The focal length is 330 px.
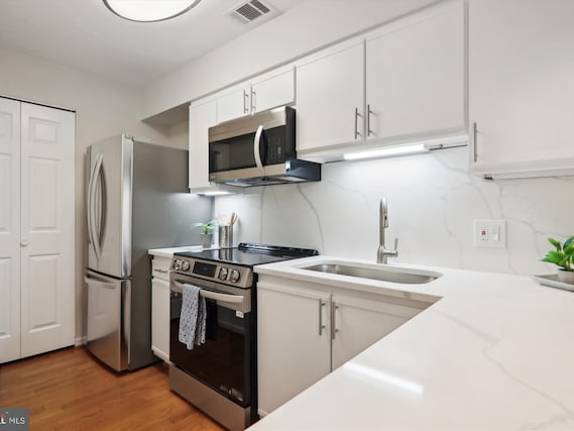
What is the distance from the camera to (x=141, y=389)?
2.24m

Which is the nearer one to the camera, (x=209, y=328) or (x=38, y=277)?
(x=209, y=328)

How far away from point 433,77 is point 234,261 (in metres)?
1.39

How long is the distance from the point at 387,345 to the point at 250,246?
6.61ft

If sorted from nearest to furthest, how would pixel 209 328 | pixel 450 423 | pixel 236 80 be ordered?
pixel 450 423 < pixel 209 328 < pixel 236 80

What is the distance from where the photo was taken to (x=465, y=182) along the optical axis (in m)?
1.70

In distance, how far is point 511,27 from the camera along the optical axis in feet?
4.34

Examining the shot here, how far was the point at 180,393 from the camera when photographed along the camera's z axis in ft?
6.97

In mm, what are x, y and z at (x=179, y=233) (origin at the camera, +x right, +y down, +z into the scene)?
(-920, 154, 2759)

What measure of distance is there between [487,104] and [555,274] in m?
0.77

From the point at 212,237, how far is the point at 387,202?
5.21 feet

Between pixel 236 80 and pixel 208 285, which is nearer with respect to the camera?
pixel 208 285

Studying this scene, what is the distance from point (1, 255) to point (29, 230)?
27 centimetres

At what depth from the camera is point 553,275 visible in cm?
136

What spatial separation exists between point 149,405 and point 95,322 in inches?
41.1

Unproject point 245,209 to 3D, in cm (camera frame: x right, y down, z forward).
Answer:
(-36, -5, 279)

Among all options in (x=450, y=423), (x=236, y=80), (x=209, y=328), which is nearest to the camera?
(x=450, y=423)

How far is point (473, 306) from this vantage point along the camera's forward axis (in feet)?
3.37

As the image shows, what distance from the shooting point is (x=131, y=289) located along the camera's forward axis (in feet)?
8.13

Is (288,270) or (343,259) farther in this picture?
(343,259)

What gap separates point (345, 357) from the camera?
1.43 metres

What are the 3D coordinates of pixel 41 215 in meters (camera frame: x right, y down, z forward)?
(-2.12, 0.00, 2.78)

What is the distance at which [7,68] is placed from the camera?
262 cm
